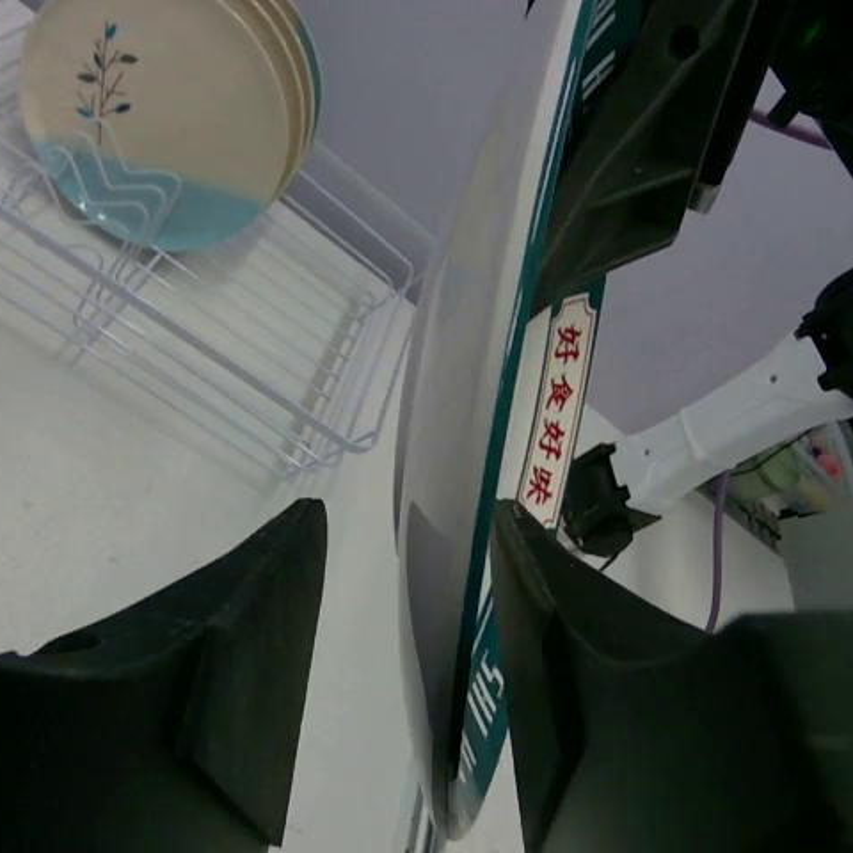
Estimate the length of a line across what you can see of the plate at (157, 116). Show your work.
Physical span ≈ 20.2 cm
Edge pixels: (25, 125), (290, 125)
Span in the image = 290 − 25 = 265 px
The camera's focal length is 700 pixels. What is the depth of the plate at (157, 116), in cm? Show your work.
Depth = focal length × physical span / span in the image = 700 × 20.2 / 265 = 53.4 cm
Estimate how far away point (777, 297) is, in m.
0.813
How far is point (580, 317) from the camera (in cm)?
25.2
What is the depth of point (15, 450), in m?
0.459
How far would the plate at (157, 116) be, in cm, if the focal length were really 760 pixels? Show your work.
Depth = focal length × physical span / span in the image = 760 × 20.2 / 265 = 57.9 cm
